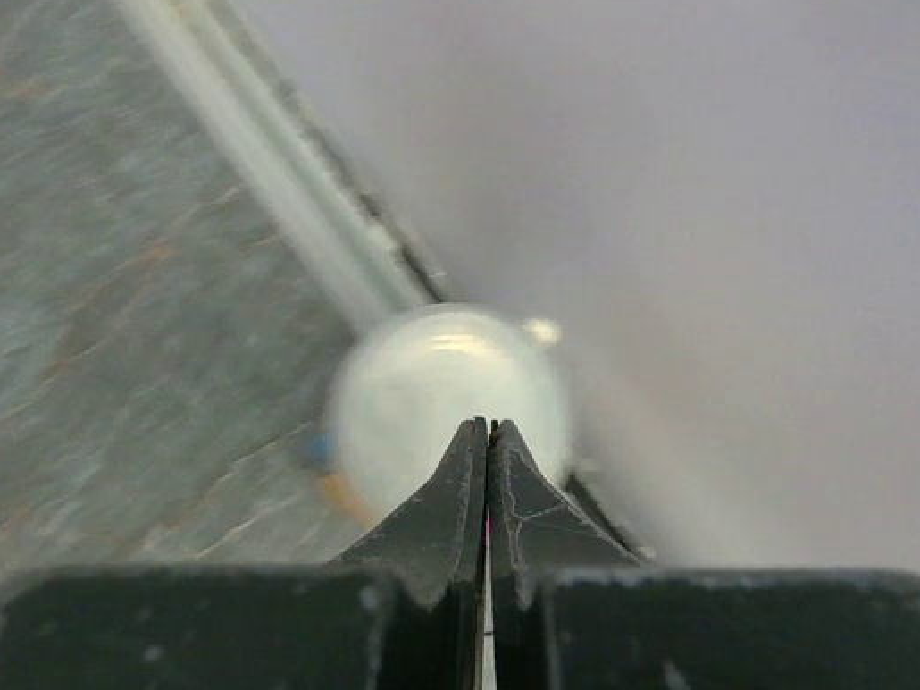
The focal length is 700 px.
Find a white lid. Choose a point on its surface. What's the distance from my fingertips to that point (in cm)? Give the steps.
Where the fingertips would meet: at (487, 442), depth ≈ 14.9 cm
White lid: at (443, 365), depth ≈ 18.9 cm
Forward = object depth − fingertip depth = 18.9 − 14.9 = 4.0 cm
Right of the fingertips ≈ -1.2 cm
Down from the fingertips ≈ -1.6 cm
Total distance = √(forward² + right² + down²) = √(4.0² + (-1.2)² + (-1.6)²) = 4.5 cm
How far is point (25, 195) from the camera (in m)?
0.293
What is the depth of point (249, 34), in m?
0.383
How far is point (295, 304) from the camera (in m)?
0.321
